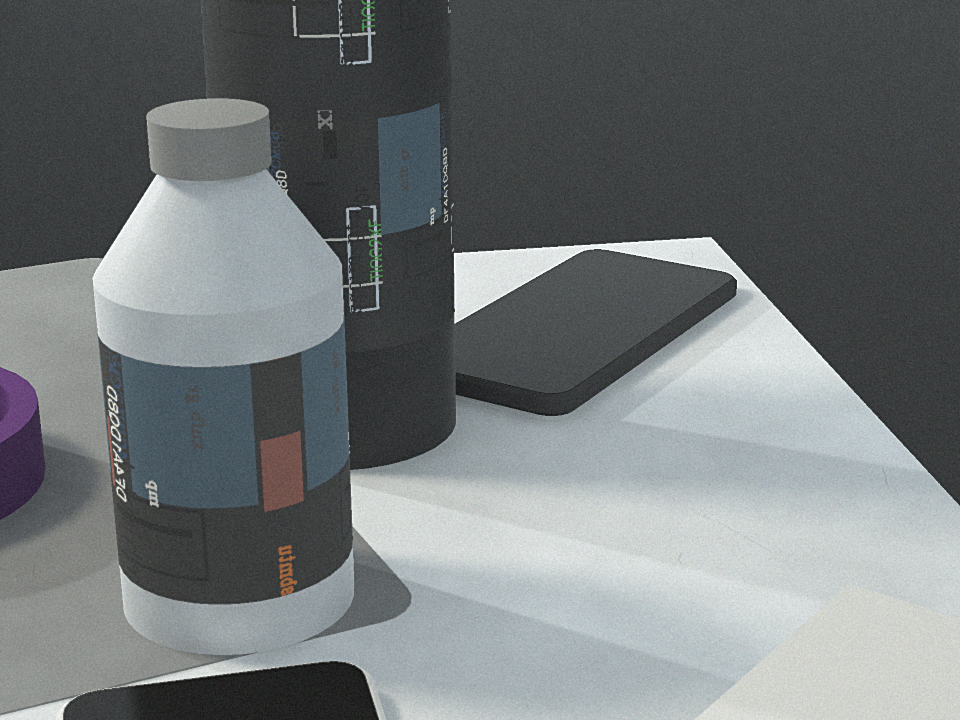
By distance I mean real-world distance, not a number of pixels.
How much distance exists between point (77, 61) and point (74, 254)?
1384mm

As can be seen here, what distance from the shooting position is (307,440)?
1.501 feet

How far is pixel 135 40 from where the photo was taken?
429.0 centimetres

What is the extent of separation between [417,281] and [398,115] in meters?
0.054

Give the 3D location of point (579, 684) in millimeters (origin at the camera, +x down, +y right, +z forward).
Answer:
(82, 25, 457)

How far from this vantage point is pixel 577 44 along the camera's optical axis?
13.816 ft

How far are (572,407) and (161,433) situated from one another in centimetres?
19.7

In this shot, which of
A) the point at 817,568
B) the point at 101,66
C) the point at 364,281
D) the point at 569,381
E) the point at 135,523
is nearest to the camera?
the point at 135,523

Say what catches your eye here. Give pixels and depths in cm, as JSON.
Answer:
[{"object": "phone", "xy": [580, 328], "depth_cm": 66.4}]

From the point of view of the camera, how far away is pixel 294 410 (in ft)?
1.482

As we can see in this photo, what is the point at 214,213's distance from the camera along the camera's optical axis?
1.443ft

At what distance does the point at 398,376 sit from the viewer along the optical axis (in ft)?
1.858

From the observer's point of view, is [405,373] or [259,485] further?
[405,373]

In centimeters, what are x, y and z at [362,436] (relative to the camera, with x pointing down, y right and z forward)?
(2.4, -3.7, 56.8)

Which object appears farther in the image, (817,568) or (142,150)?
(142,150)

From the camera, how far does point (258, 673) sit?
44.7cm

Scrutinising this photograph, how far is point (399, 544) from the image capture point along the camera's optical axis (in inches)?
20.74

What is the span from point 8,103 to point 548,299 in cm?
323.9
